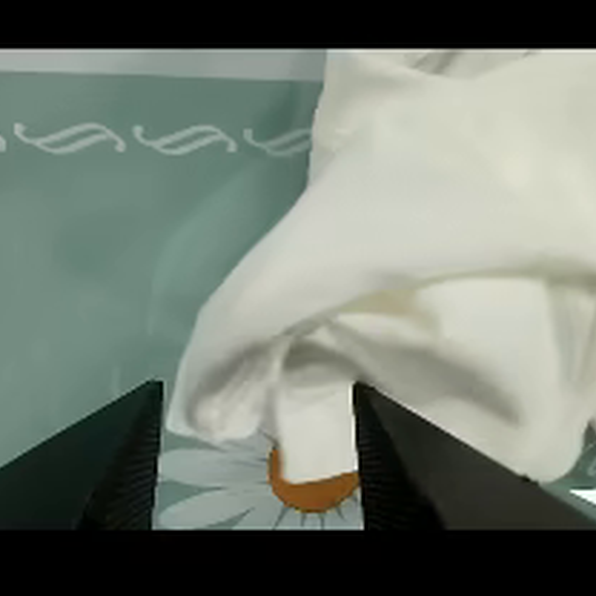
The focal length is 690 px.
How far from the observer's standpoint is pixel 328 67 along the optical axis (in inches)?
9.05

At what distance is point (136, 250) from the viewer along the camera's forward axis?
22.7 centimetres

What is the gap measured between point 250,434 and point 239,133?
4.08 inches

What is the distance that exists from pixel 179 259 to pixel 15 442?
0.08 meters

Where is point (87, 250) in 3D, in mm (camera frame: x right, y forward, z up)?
(-69, 223, 16)

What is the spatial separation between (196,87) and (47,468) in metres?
0.17

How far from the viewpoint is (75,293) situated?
22.5cm

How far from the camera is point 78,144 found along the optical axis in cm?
21.7

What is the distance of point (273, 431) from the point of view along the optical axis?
24.4 centimetres

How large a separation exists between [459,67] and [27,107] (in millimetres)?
147

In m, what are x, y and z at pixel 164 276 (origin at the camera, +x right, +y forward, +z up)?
(-0.045, 0.231, 0.007)

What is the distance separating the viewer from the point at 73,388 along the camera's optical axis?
230 mm

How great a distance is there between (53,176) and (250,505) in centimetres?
13.5

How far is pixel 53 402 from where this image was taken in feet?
0.75

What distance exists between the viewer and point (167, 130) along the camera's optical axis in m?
0.22

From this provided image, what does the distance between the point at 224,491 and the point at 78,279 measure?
0.304 feet

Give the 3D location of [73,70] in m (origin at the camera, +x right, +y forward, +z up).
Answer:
(-0.070, 0.212, 0.071)

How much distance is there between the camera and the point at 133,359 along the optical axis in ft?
0.77
